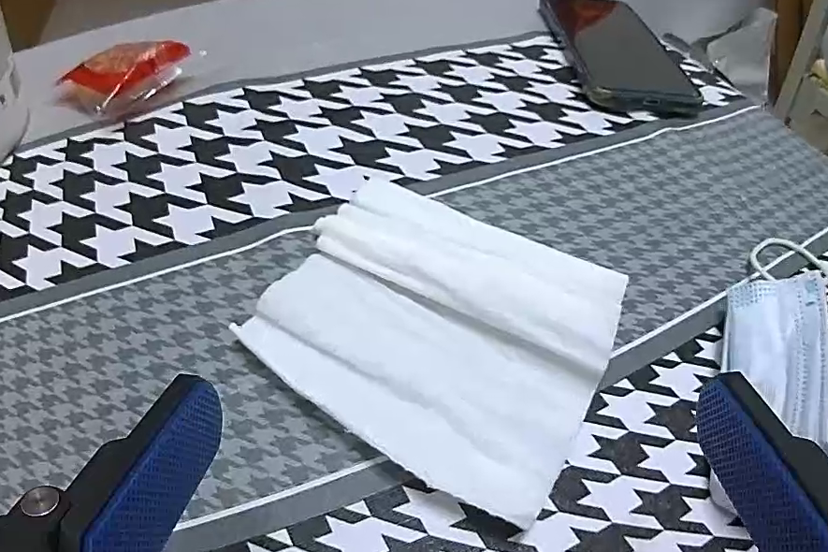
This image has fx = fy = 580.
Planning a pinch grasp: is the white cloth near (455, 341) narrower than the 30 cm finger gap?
Yes.
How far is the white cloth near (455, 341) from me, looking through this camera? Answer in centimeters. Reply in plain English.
The white cloth near (455, 341) has a depth from the camera of 19.0 cm.
